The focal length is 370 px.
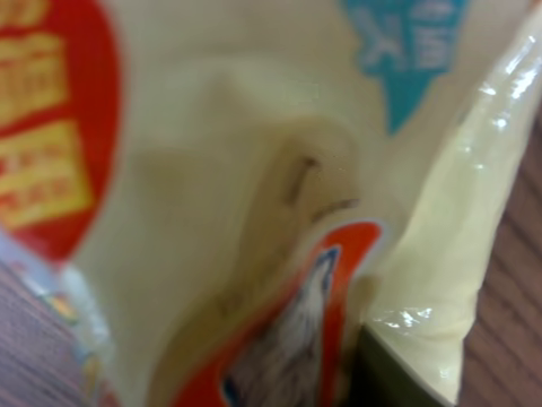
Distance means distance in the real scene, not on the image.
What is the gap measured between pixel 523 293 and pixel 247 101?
9.7cm

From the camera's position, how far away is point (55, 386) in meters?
0.111

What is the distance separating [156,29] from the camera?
9.1 centimetres

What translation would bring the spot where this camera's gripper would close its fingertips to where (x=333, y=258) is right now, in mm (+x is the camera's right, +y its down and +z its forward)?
(17, -20, 3)

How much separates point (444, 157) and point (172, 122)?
0.072 meters

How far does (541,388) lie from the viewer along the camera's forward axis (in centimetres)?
12.0

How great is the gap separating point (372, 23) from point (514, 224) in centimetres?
6.5

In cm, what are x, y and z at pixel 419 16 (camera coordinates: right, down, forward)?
(3.5, -4.4, 8.5)

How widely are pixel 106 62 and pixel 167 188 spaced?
36 mm

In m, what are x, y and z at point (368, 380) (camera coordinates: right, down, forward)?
(0.018, 0.032, 0.066)

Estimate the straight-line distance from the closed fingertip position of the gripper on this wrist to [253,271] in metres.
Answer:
0.017

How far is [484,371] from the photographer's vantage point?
11.6cm

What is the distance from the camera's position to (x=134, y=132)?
0.098m

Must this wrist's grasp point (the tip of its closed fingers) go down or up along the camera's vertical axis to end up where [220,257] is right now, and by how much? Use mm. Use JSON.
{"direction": "up", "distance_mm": 20}

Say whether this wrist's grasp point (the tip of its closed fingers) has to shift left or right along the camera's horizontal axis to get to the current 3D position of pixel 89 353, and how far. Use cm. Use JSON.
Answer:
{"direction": "left", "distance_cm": 5.3}

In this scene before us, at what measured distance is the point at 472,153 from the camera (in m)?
0.093

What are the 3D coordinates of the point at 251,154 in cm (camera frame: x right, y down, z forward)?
(-0.5, -1.3, 9.7)

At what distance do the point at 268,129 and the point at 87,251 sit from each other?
0.060m

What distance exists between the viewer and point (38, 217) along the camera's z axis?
99mm

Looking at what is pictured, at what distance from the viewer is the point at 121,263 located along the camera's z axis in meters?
0.101

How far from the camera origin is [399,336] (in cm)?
10.7

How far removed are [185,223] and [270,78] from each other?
0.044 m
